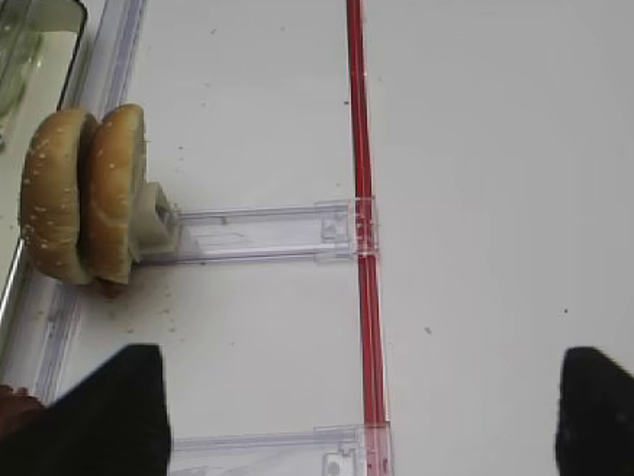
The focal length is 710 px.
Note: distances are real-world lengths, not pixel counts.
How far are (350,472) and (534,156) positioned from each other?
219mm

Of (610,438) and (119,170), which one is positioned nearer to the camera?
(610,438)

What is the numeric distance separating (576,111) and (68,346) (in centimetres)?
33.2

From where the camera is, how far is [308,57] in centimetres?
49.3

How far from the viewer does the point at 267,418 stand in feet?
1.15

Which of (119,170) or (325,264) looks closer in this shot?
(119,170)

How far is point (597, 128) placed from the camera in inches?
17.11

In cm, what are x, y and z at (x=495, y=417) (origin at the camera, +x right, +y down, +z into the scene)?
(8.6, 8.6, 34.0)

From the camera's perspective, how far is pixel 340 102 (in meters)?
0.47

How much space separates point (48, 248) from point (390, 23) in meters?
0.29

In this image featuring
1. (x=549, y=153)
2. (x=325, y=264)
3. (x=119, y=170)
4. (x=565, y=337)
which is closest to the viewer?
(x=119, y=170)

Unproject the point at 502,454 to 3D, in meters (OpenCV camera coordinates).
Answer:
(0.086, 0.100, 0.330)

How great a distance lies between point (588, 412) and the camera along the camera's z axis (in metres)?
0.10

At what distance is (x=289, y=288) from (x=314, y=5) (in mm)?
244

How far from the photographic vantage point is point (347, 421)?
0.34m

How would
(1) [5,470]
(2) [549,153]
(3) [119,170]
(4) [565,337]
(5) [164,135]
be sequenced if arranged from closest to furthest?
(1) [5,470] < (3) [119,170] < (4) [565,337] < (2) [549,153] < (5) [164,135]

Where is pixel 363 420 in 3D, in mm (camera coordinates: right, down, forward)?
(23, 87, 345)

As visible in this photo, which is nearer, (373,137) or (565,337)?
(565,337)

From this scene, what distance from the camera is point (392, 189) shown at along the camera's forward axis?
1.385ft

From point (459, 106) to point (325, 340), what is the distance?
0.19 m

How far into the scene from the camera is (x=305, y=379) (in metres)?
0.36

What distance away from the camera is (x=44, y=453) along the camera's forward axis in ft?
0.28

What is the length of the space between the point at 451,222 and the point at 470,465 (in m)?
0.14
